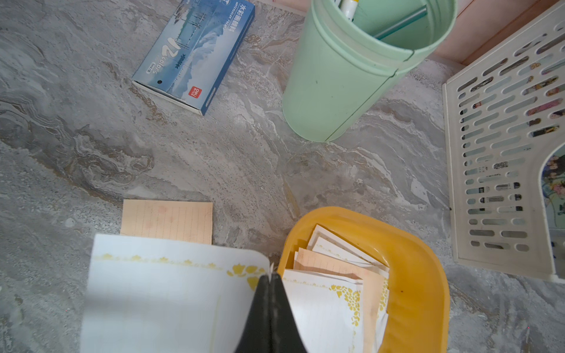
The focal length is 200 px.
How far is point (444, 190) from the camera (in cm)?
28.5
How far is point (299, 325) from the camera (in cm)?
21.8
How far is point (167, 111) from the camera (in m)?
0.274
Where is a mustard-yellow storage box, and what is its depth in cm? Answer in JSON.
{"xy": [422, 275], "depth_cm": 21.3}
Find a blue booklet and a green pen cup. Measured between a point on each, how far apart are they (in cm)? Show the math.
Blue booklet: pixel (196, 51), depth ≈ 28.0 cm
Green pen cup: pixel (345, 76), depth ≈ 16.9 cm
Gap in the image plane ≈ 19.0 cm
Depth gap = 28.0 - 16.9 = 11.1 cm
Distance = √(gap in the image plane² + depth gap²) = √(19.0² + 11.1²) = 22.0 cm
